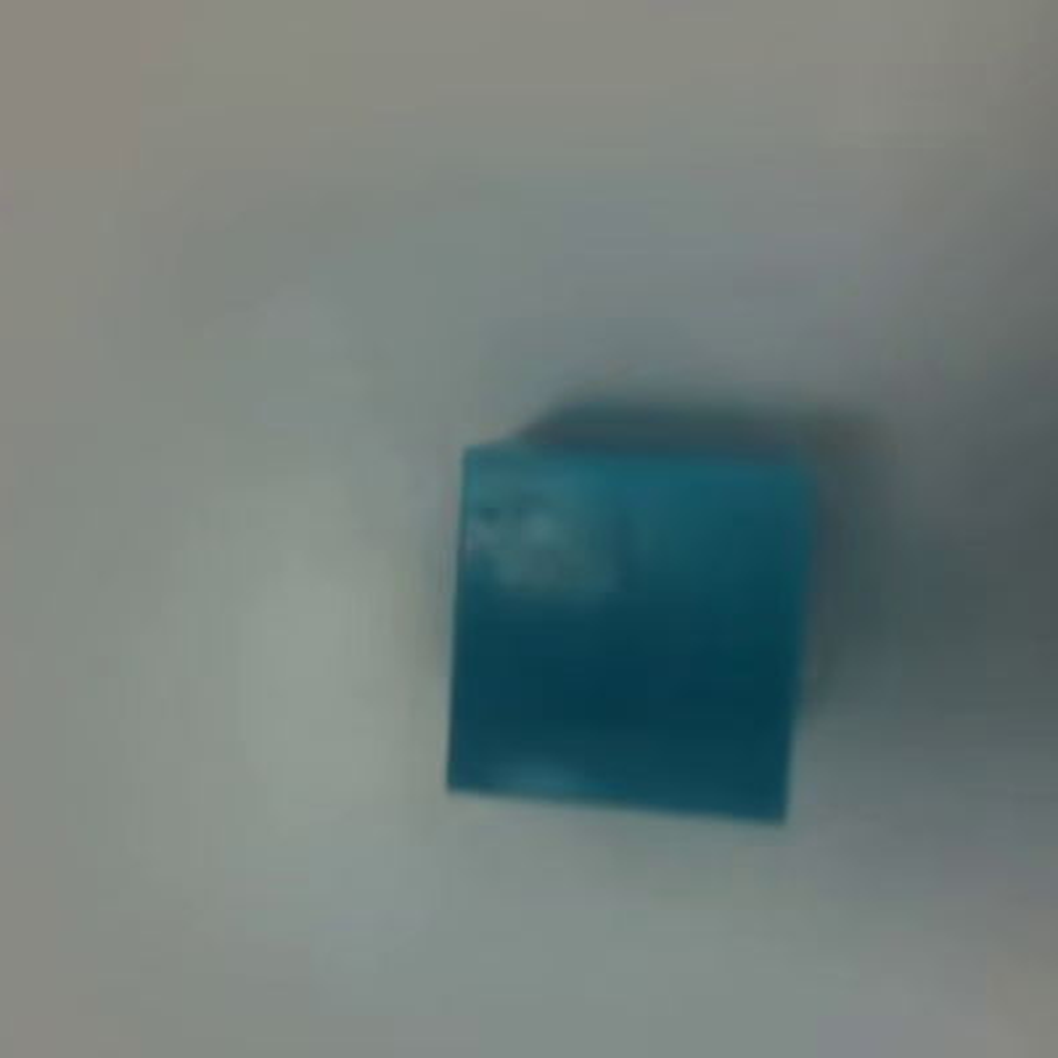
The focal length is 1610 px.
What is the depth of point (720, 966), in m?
0.240
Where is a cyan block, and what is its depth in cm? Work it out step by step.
Position in the image: (633, 580)
Edge pixels: (619, 802), (641, 451)
Span in pixels = sqrt((641 - 619)^2 + (802 - 451)^2) = 352 px
True span: about 4.2 cm
Depth = focal length * true span / span in pixels = 1610 * 4.2 / 352 = 19.2 cm
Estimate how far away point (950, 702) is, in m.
0.230
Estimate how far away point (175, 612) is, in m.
0.248
